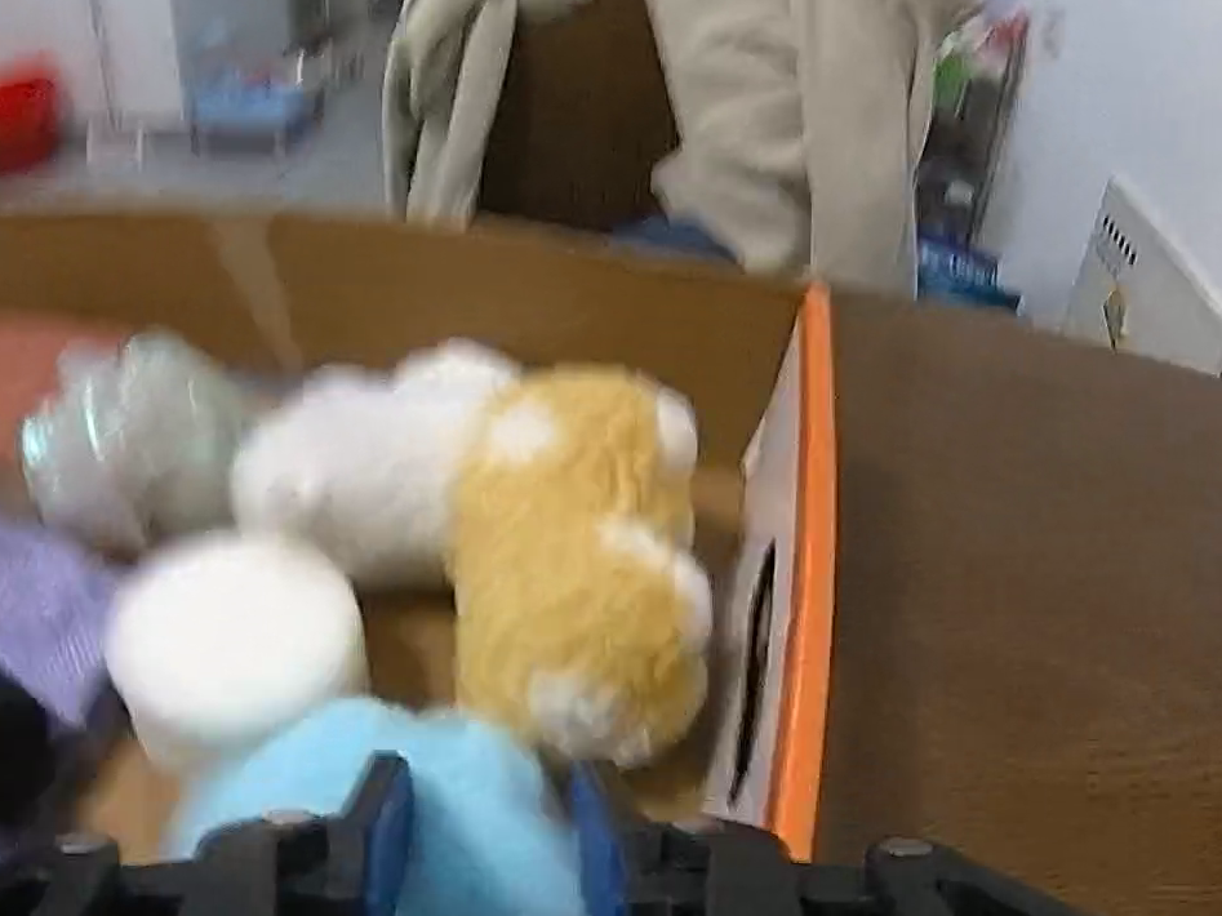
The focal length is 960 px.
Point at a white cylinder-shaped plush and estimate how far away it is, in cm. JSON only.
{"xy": [232, 645], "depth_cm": 20.7}
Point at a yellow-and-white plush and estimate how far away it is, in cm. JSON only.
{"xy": [581, 568], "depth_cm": 20.1}
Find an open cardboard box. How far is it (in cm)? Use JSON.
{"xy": [807, 529], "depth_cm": 18.1}
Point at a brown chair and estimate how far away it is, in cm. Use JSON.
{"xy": [568, 116], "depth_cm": 83.9}
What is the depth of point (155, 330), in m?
0.33
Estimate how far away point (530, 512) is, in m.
0.21
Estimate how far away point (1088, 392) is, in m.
0.35
